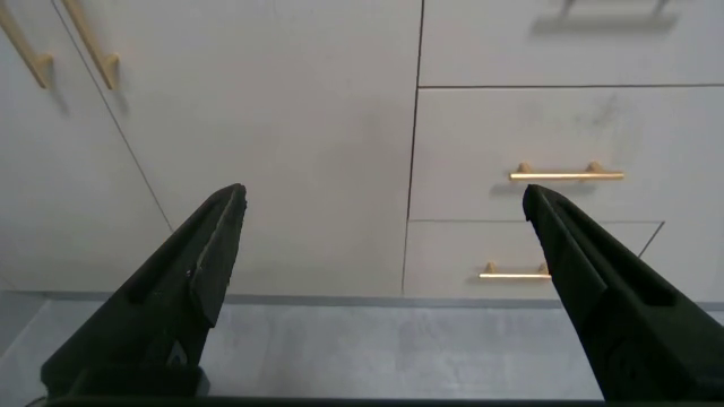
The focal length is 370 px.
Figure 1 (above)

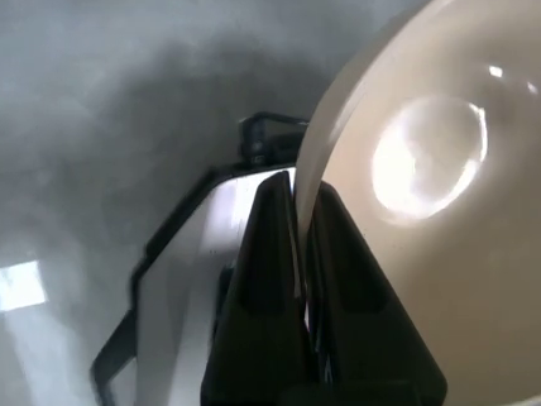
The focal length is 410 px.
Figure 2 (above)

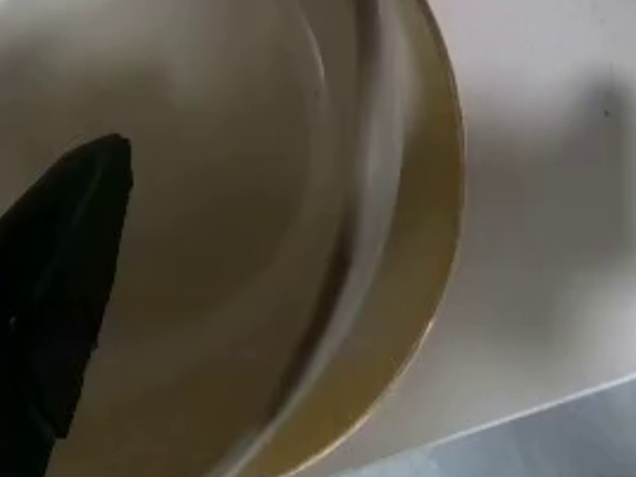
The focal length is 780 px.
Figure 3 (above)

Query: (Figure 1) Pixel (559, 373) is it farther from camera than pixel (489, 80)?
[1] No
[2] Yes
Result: 2
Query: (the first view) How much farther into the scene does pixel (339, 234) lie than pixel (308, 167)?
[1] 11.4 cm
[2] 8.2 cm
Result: 2
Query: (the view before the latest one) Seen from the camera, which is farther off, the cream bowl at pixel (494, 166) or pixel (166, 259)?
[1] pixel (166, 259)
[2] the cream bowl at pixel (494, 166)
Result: 1
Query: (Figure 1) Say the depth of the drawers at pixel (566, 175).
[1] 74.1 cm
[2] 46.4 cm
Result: 2
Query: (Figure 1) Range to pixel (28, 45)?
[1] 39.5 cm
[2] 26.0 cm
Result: 1
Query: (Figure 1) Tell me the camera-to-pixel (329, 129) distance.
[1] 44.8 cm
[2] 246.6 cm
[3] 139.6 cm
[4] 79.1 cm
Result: 1
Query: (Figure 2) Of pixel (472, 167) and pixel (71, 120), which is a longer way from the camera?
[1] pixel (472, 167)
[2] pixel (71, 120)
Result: 2
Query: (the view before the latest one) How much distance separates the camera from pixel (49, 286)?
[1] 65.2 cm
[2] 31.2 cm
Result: 1
